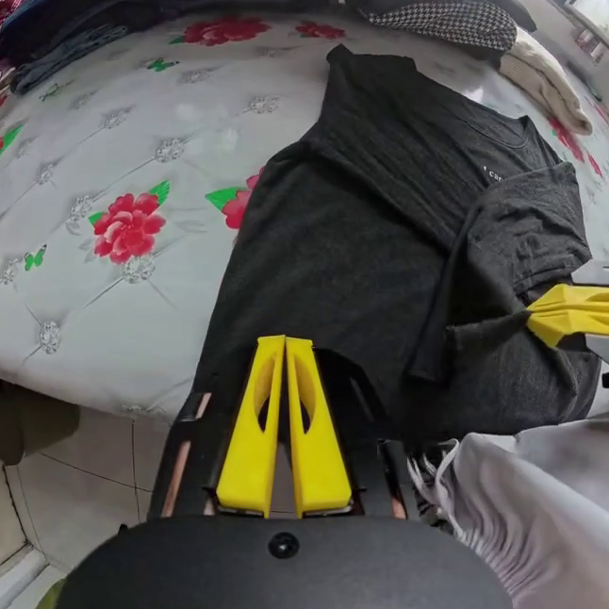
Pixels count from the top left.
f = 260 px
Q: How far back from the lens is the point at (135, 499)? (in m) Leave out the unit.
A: 0.78
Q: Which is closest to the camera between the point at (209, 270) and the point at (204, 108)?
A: point at (209, 270)
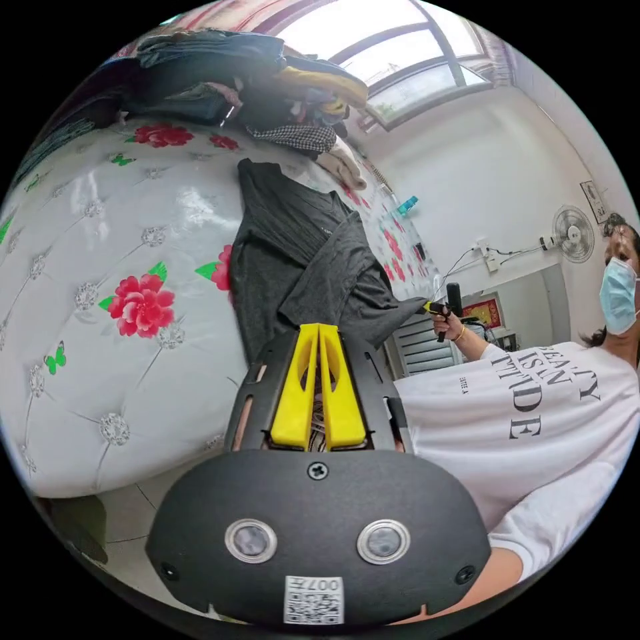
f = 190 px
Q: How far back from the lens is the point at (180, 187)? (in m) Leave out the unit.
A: 0.22
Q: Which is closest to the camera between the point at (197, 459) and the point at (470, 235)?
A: point at (197, 459)
